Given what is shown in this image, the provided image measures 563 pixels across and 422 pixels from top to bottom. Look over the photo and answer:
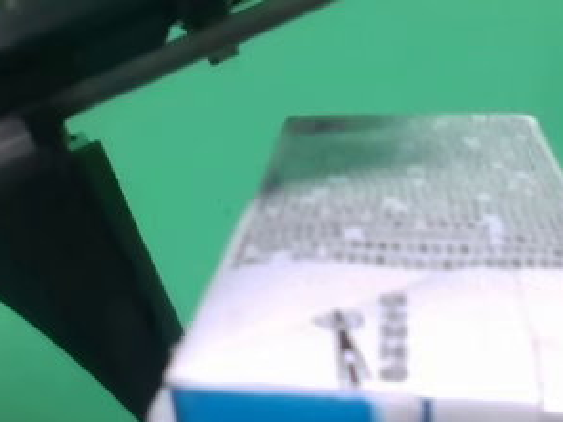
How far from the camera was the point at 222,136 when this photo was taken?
1.461 ft

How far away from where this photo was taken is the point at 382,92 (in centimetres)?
44.7

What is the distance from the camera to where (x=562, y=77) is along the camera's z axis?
1.453 feet

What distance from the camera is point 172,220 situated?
43.6 centimetres

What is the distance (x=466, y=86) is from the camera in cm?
44.5

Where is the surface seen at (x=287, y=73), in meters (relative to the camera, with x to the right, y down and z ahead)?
(0.002, -0.054, 0.453)

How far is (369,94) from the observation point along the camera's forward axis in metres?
0.447

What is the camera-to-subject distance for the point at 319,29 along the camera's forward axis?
1.504 feet

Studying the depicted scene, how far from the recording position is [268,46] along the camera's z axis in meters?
0.458

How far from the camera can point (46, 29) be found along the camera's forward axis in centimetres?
16.5
